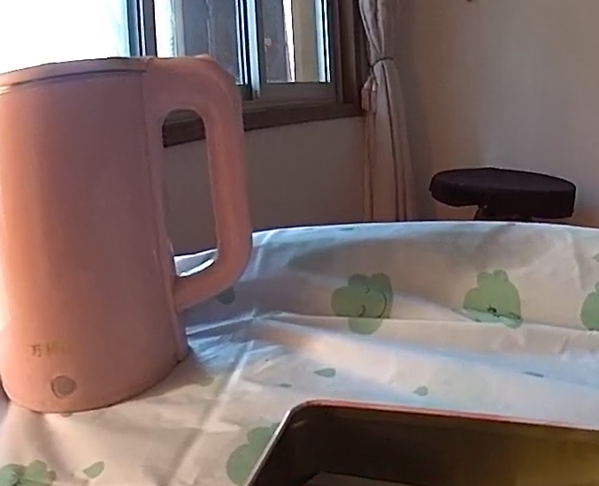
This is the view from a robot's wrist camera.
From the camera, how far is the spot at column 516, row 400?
roughly 0.28 m

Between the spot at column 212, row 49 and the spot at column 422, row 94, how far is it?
roughly 1.20 m

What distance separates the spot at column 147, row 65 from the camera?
roughly 0.32 m

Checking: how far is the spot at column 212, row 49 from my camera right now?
roughly 1.72 m

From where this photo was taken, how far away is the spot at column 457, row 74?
roughly 2.45 m

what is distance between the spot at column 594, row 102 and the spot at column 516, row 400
roughly 2.36 m

